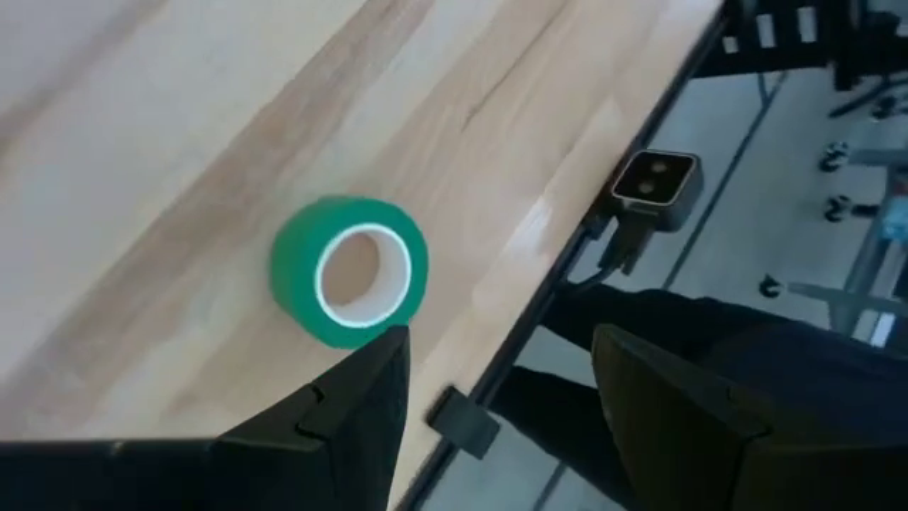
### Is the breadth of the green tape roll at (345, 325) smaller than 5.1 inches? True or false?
True

